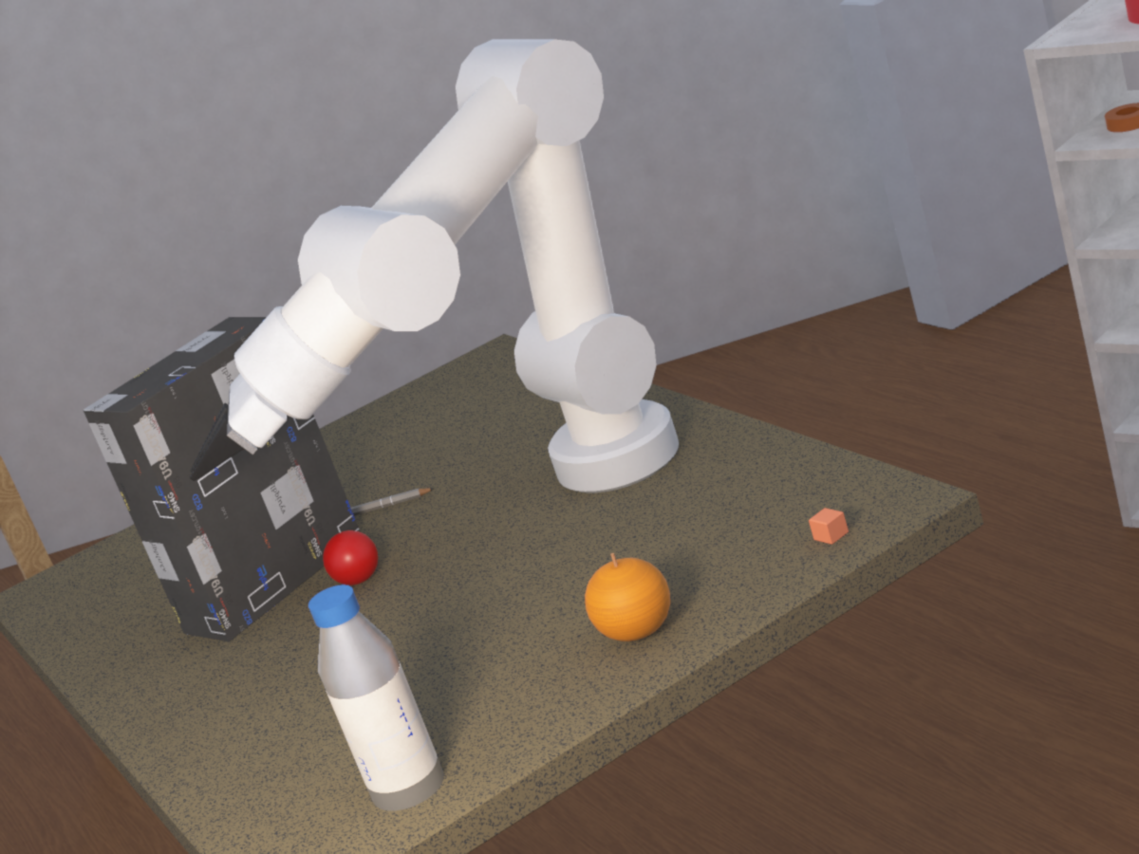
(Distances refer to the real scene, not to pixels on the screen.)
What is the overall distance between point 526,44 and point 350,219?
9.43 inches

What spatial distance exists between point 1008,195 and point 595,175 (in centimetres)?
83.4

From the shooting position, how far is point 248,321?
156.3cm

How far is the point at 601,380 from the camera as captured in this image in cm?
153.1

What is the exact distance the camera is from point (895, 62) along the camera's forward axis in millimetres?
3513

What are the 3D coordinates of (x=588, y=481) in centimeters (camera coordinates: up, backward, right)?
(-4.6, -156.6, 1.6)

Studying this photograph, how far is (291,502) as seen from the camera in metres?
1.574

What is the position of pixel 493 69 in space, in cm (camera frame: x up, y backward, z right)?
(28.1, -147.0, -6.0)

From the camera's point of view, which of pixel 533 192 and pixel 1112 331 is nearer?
pixel 533 192

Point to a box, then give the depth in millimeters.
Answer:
[232, 511], 1527 millimeters

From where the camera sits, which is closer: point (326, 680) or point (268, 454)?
point (326, 680)

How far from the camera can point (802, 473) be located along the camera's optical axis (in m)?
1.492

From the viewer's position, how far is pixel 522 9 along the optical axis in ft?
12.197

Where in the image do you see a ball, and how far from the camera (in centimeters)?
[350,557], 152.8 centimeters

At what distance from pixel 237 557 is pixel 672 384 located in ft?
7.983

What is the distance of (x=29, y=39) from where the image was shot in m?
3.678

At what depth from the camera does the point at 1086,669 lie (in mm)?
2582

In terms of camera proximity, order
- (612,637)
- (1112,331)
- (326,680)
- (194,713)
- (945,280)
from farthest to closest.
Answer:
(945,280) → (1112,331) → (194,713) → (612,637) → (326,680)
